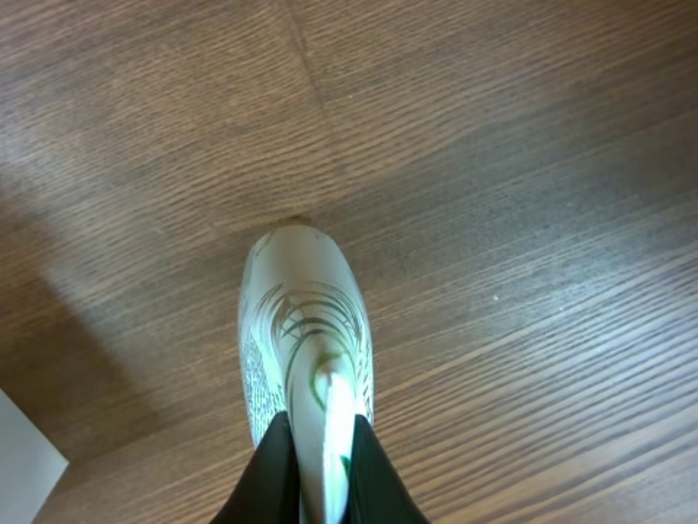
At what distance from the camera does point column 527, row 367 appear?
Looks like 29.9 centimetres.

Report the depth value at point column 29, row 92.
Depth: 21.8 centimetres.

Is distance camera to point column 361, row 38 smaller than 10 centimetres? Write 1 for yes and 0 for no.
0

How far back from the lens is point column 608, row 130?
Close to 26.9 centimetres.

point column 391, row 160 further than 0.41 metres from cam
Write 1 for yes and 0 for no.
0

